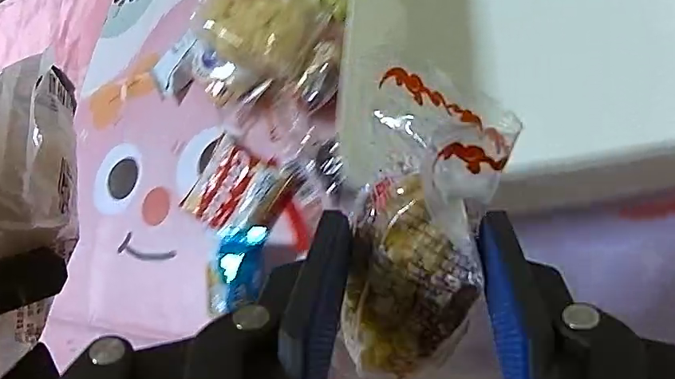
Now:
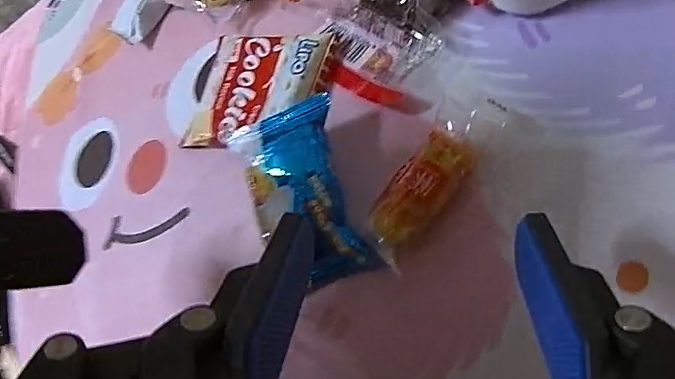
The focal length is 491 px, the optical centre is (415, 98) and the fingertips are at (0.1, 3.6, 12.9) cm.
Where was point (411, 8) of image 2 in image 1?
[336, 185]
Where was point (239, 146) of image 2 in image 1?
[208, 237]
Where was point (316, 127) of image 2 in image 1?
[253, 252]
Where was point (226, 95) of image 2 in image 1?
[212, 189]
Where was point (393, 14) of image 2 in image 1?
[330, 184]
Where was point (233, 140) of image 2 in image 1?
[209, 228]
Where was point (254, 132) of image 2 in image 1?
[217, 234]
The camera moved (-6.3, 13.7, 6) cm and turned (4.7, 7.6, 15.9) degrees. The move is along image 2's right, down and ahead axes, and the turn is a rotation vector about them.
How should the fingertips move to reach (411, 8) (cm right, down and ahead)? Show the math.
Match in image 1: (336, 185)
Lens distortion: small
With the camera's turn undone = (336, 185) rotated by (-4.7, -7.6, -15.9) degrees = (300, 258)
Disparity in y = 258 − 8 = 250 px
Pixels from centre = 258 − 98 = 160 px
Depth = (focal length × move down − pixels from centre × move ahead) / disparity = (491 × 13.7 − 160 × 6) / 250 = (6726.7 − 960) / 250 = 5766.7 / 250 = 23.1 cm
Right of the camera = (x − centre x) × depth / focal length = (411 − 415) × 23.1 / 491 = -0.2 cm
Down from the camera = (y − centre y) × depth / focal length = (8 − 98) × 23.1 / 491 = -4.2 cm
From the fingertips = (right, down, depth) − fingertips = (-0.2, -4.2, 23.1) − (0.1, 3.6, 12.9) = (-0.3, -7.8, 10.2) cm
Would the fingertips close on that exact spot? no
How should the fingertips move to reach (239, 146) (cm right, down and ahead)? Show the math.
Match in image 1: (208, 237)
Lens distortion: too large to triangulate
Depth by eye ≈ 22.2 cm
Right of the camera ≈ -8.3 cm
Down from the camera ≈ 2.3 cm
From the fingertips = (right, down, depth) − fingertips = (-8.3, 2.3, 22.2) − (0.1, 3.6, 12.9) = (-8.4, -1.3, 9.3) cm
Would the fingertips close on that exact spot? no
